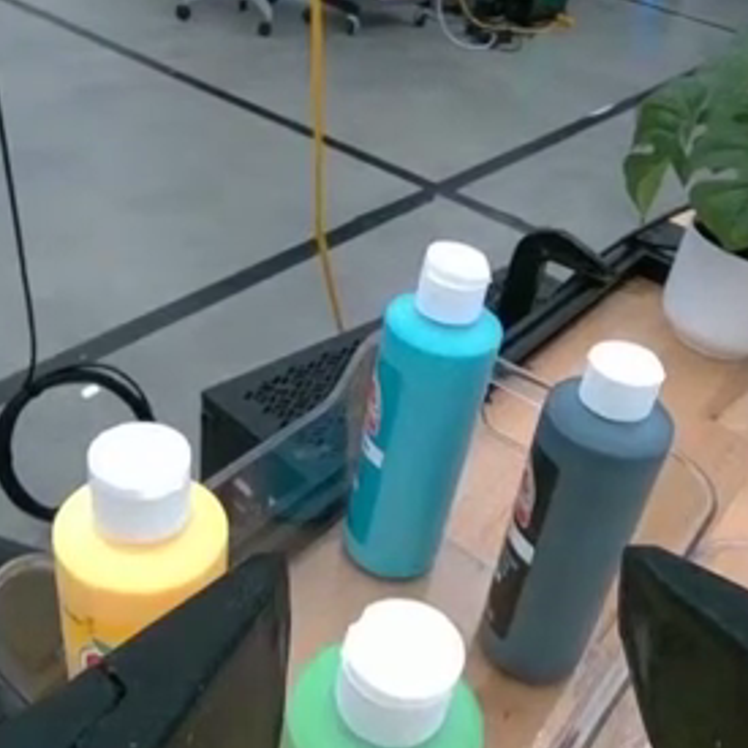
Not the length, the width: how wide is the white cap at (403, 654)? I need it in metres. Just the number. 0.026
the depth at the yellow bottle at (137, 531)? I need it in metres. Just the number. 0.234
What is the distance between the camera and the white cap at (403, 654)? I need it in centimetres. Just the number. 19.5
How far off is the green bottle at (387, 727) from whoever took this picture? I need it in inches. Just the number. 7.7
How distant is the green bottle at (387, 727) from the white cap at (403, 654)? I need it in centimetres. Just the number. 1.7
